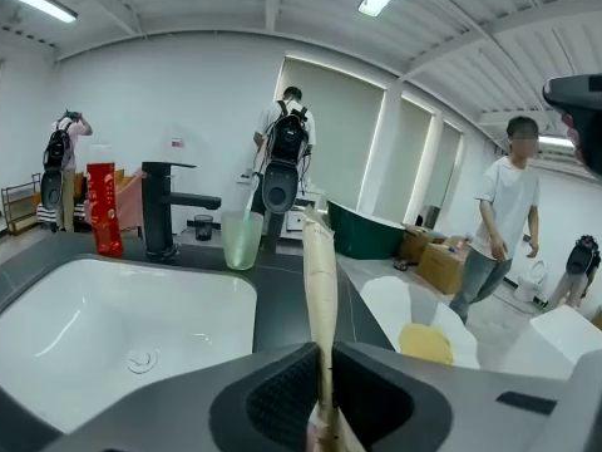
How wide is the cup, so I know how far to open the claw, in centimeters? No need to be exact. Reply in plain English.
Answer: 7 centimeters
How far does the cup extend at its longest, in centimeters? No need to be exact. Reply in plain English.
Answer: 10 centimeters.
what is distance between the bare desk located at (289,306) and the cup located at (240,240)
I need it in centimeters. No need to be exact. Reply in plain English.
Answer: Around 14 centimeters, point to point.
